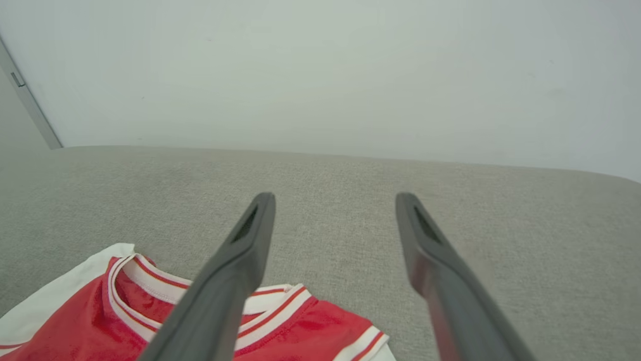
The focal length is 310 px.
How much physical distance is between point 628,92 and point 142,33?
0.913 m

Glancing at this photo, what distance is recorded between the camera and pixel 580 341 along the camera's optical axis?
224 mm

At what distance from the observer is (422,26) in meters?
0.515

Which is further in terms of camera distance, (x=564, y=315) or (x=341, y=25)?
(x=341, y=25)

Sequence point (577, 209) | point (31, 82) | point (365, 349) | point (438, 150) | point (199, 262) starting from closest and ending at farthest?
point (365, 349) → point (199, 262) → point (577, 209) → point (438, 150) → point (31, 82)

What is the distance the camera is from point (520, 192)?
383mm

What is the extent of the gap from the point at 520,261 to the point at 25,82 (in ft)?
3.618

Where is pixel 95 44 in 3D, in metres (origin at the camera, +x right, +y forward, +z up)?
(-0.488, 0.673, 0.295)

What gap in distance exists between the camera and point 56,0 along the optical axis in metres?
0.636

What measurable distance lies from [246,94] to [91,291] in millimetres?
484

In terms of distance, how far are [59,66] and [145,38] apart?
0.879 feet

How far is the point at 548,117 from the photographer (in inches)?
21.34

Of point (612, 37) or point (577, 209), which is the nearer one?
point (577, 209)

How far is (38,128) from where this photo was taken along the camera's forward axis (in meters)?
0.813

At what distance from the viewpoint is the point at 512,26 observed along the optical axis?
19.10 inches

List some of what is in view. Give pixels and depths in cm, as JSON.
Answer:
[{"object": "garment", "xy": [86, 353], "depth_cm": 22.8}]

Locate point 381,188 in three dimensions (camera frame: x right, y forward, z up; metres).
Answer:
(0.080, 0.402, -0.011)

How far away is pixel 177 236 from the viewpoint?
0.348 m
